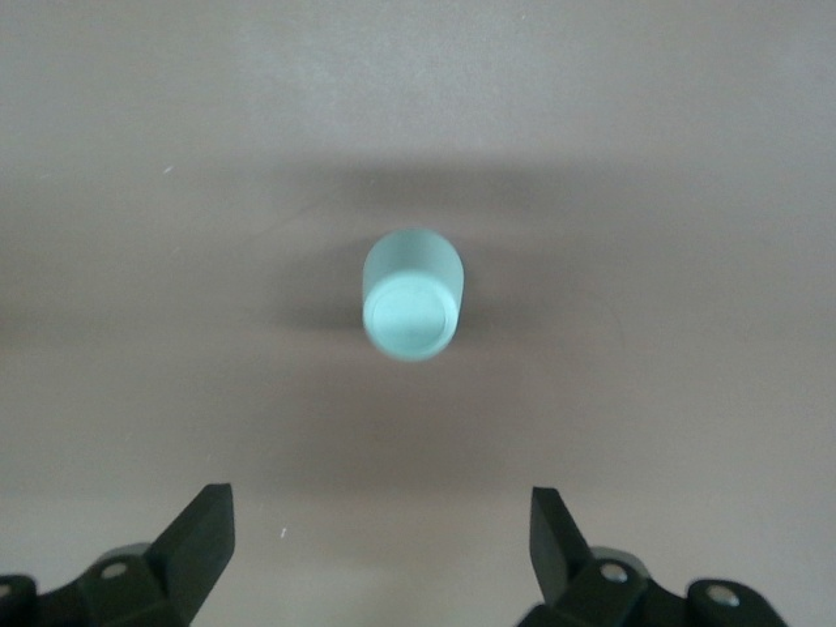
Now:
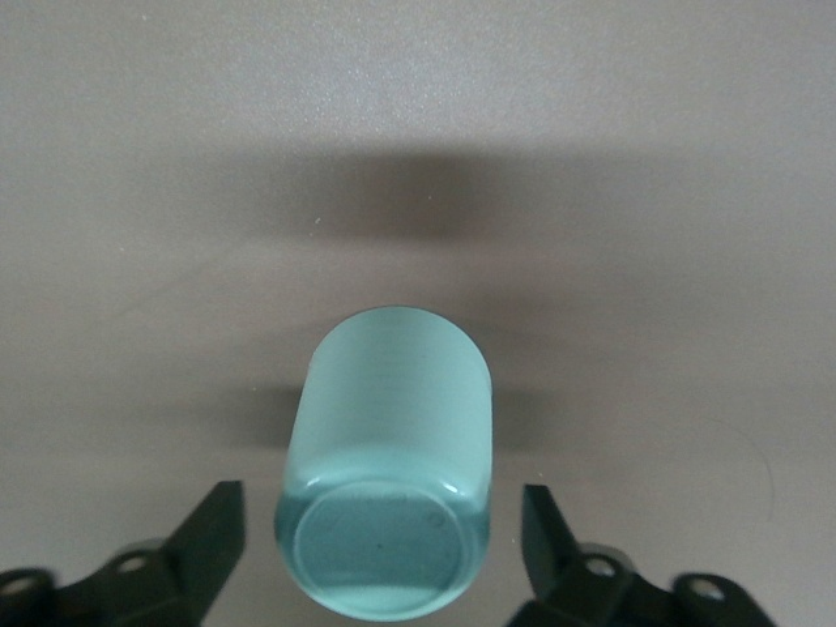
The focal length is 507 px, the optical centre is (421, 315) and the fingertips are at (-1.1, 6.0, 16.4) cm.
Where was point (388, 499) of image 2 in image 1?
[412, 294]
